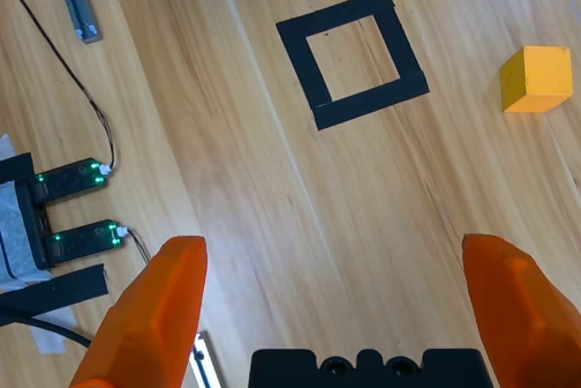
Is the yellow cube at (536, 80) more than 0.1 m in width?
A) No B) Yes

A

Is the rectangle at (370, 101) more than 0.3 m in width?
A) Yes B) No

B

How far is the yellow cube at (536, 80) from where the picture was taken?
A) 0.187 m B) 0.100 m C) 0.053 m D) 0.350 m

D

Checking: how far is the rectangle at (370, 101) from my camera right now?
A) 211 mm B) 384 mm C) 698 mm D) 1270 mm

B

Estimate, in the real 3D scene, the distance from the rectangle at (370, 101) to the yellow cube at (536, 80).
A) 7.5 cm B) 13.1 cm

B

